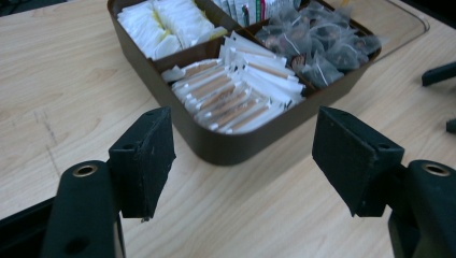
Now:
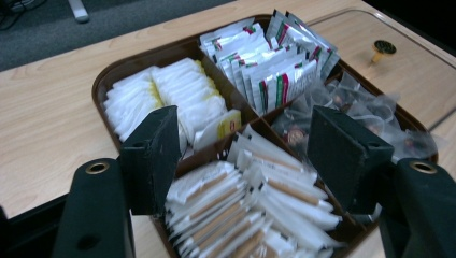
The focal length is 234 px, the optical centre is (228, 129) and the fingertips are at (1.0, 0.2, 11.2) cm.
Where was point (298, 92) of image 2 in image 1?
[274, 13]
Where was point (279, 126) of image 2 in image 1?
[258, 37]
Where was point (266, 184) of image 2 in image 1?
[247, 65]
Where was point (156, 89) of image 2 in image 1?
[157, 15]
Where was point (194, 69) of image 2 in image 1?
[188, 2]
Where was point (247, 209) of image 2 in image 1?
[233, 79]
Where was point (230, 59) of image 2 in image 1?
out of view
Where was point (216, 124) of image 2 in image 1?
[207, 36]
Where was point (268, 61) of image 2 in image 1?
out of view
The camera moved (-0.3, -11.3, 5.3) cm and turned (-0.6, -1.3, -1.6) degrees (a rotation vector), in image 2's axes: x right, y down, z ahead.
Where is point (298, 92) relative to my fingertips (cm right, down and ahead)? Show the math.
Same point in image 1: (274, 13)
Lens distortion: small
Corrected for the turn = (274, 13) rotated by (0.6, 1.3, 1.6) degrees = (283, 11)
Disparity in y = 11 − 92 = -81 px
Pixels from centre = 11 − 129 = -118 px
Depth = (focal length × move down − pixels from centre × move ahead) ÷ disparity = (234 × (-11.3) − (-118) × 5.3) ÷ (-81) = (-2644.2 − (-625.4)) ÷ (-81) = -2018.8 ÷ (-81) = 24.9 cm
Right of the camera = (x − centre x) × depth ÷ focal length = (298 − 228) × 24.9 ÷ 234 = 7.4 cm
Down from the camera = (y − centre y) × depth ÷ focal length = (92 − 129) × 24.9 ÷ 234 = -3.9 cm
From the fingertips = (right, down, depth) − fingertips = (7.4, -3.9, 24.9) − (1.0, 0.2, 11.2) = (6.4, -4.1, 13.7) cm
Between the fingers? no
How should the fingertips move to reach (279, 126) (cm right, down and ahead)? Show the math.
Same point in image 1: (258, 37)
Lens distortion: small
Corrected for the turn = (258, 37) rotated by (0.6, 1.3, 1.6) degrees = (266, 35)
Disparity in y = 35 − 126 = -91 px
Pixels from centre = 35 − 129 = -94 px
Depth = (focal length × move down − pixels from centre × move ahead) ÷ disparity = (234 × (-11.3) − (-94) × 5.3) ÷ (-91) = (-2644.2 − (-498.2)) ÷ (-91) = -2146 ÷ (-91) = 23.6 cm
Right of the camera = (x − centre x) × depth ÷ focal length = (279 − 228) × 23.6 ÷ 234 = 5.1 cm
Down from the camera = (y − centre y) × depth ÷ focal length = (126 − 129) × 23.6 ÷ 234 = -0.3 cm
From the fingertips = (right, down, depth) − fingertips = (5.1, -0.3, 23.6) − (1.0, 0.2, 11.2) = (4.1, -0.5, 12.4) cm
Between the fingers? no
